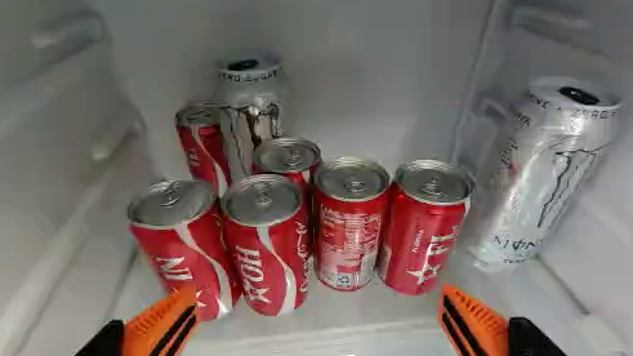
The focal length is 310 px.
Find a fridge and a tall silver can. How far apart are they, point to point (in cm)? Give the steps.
Fridge: pixel (40, 89), depth ≈ 19.9 cm
Tall silver can: pixel (565, 116), depth ≈ 18.7 cm
Difference across the image ≈ 33.6 cm
Depth difference = 19.9 − 18.7 = 1.2 cm
Total distance = √(difference across the image² + depth difference²) = √(33.6² + 1.2²) = 33.6 cm
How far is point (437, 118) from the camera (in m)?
0.370
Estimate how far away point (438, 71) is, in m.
0.337
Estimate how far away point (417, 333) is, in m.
0.429
